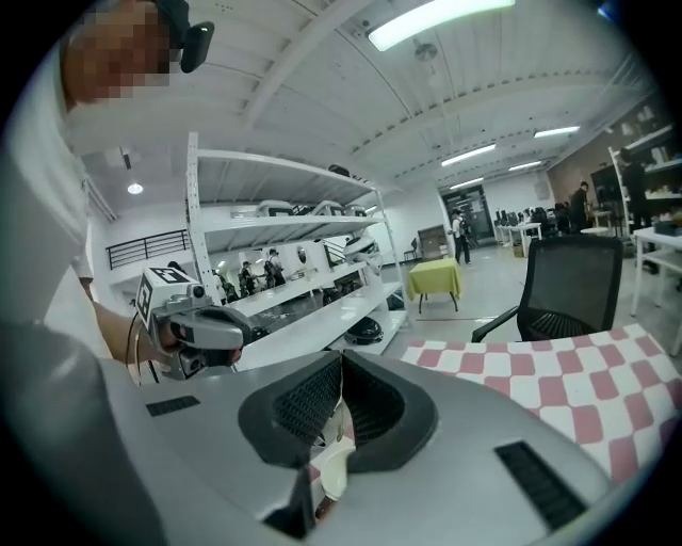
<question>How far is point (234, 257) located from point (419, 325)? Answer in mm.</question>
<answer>7359</answer>
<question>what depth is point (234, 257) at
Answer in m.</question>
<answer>6.359</answer>
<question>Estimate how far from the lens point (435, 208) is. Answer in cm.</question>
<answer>455.7</answer>
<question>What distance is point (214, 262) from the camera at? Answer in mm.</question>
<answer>5971</answer>
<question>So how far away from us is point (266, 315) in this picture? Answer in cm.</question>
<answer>375.9</answer>
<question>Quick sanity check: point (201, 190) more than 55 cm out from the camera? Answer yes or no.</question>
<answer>yes</answer>
